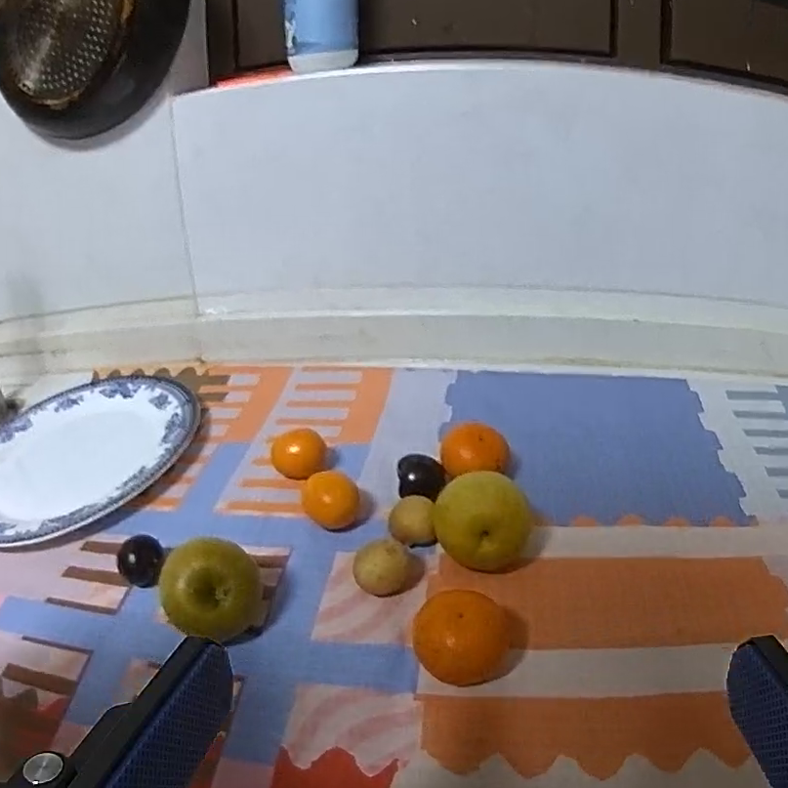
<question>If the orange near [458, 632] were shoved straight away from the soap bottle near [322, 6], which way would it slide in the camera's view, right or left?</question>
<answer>Right.</answer>
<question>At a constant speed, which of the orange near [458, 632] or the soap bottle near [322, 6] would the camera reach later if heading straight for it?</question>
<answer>The soap bottle.</answer>
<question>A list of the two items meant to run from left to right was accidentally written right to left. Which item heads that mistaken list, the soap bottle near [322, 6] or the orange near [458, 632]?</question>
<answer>The orange.</answer>
